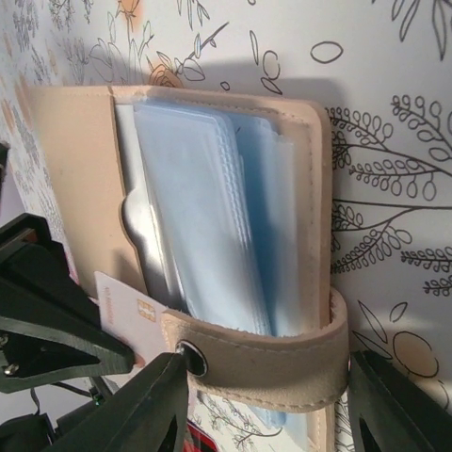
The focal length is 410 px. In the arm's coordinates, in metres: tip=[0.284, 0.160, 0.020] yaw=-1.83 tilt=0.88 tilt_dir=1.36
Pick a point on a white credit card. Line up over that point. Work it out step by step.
White credit card: at (120, 303)
Going straight down, the gripper lands at: (273, 373)
Gap right in the image: about -0.095 m
Gap up in the image: about -0.031 m (measured in the arm's xy plane; from this camera angle, the point appears above the landing spot)
Image right, in the arm's axes = (cos(yaw), sin(yaw)) = (cos(-1.83), sin(-1.83)) = (-0.256, -0.967)
Image up, in the arm's axes = (-sin(yaw), cos(yaw)) = (0.967, -0.256)
Move = gap right * image right + gap up * image up = -0.095 * (-0.256, -0.967) + (-0.031) * (0.967, -0.256) = (-0.006, 0.100) m
Target = tip + move = (0.284, 0.160) + (-0.006, 0.100) = (0.278, 0.260) m
Length of the move = sqrt((-0.006)^2 + 0.100^2) = 0.100 m
Lined up before moving (within 0.02 m)? 0.100 >= 0.02, so no
